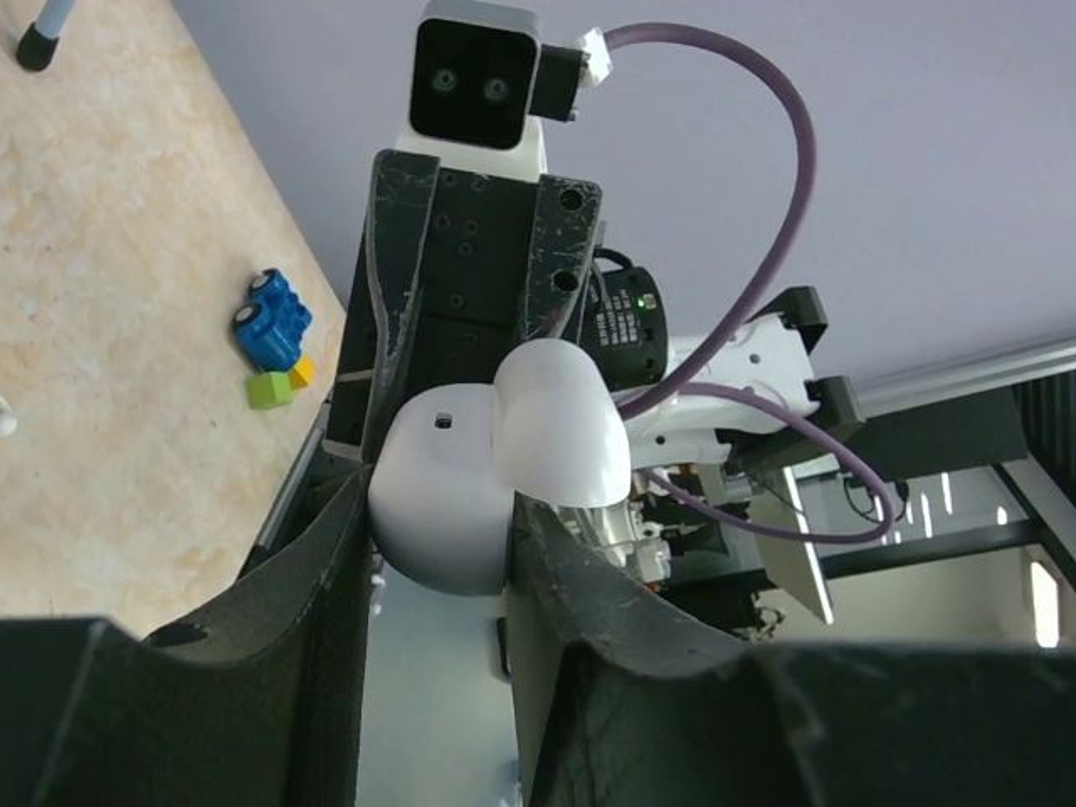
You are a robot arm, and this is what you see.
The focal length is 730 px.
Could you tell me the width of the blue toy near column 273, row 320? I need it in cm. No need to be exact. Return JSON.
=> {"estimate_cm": 6}
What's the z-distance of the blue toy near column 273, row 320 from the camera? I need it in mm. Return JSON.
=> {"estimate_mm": 597}
